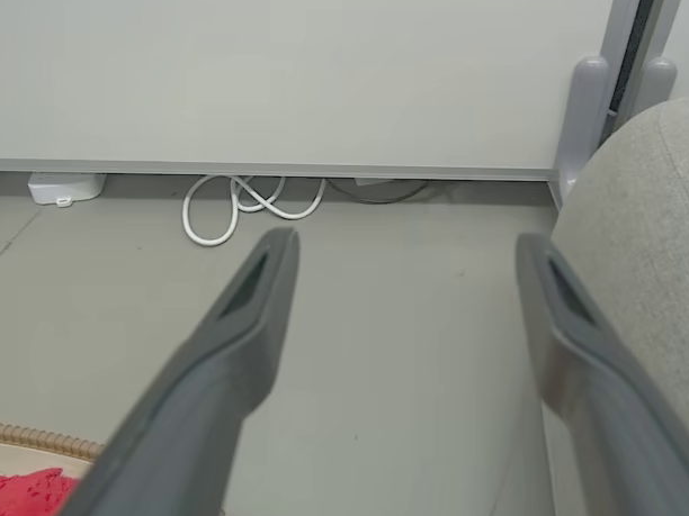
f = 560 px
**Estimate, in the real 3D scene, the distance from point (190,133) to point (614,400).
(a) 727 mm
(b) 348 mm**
a

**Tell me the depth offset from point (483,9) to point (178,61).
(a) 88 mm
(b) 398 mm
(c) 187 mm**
a

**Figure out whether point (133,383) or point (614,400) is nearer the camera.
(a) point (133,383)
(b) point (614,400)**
b

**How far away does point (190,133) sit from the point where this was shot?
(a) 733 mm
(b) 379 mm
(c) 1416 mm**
a

